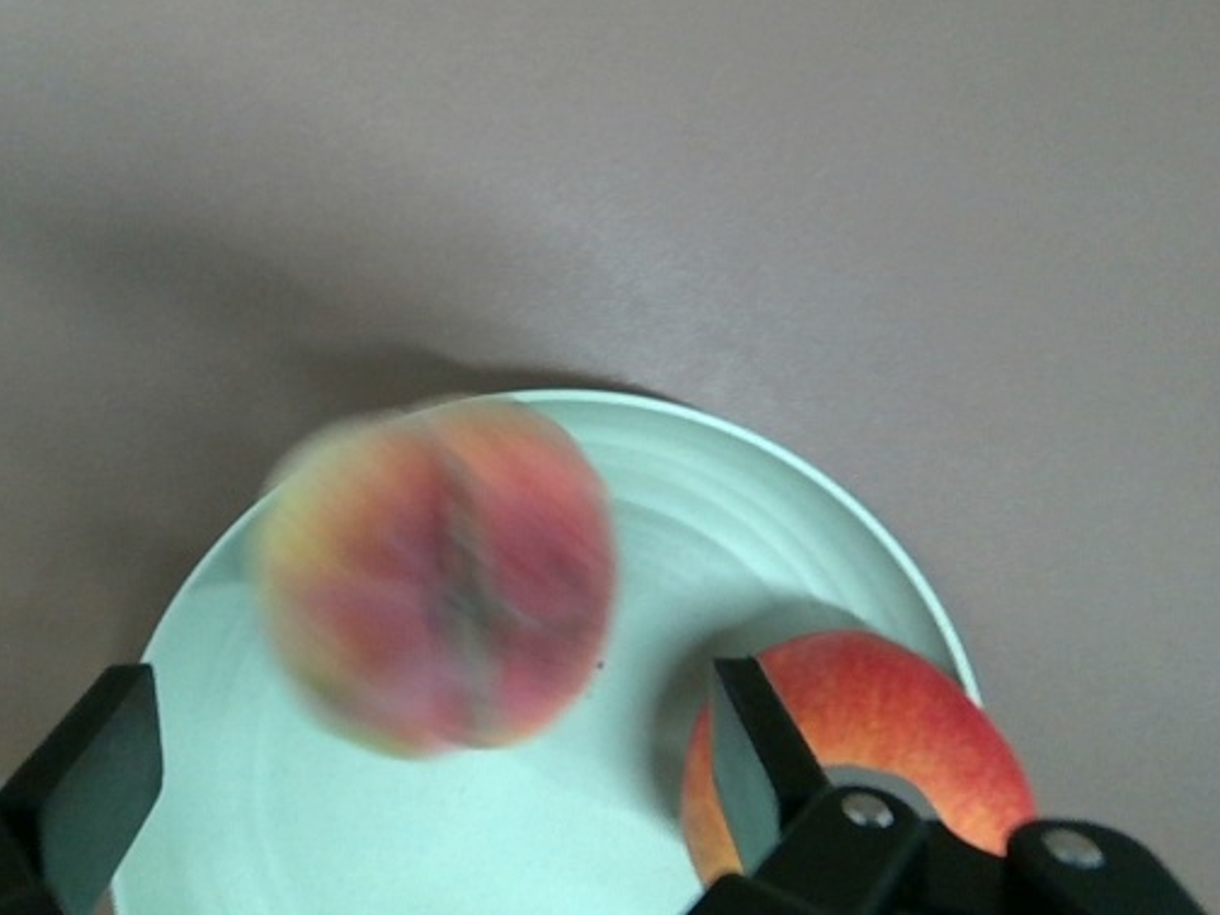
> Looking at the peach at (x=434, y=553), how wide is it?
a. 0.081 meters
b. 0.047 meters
a
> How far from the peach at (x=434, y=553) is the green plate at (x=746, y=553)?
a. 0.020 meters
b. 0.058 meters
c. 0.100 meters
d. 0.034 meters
c
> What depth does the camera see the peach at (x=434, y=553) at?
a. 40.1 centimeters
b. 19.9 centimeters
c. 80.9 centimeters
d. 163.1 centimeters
b
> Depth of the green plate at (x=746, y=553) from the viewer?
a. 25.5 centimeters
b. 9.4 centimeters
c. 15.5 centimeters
a
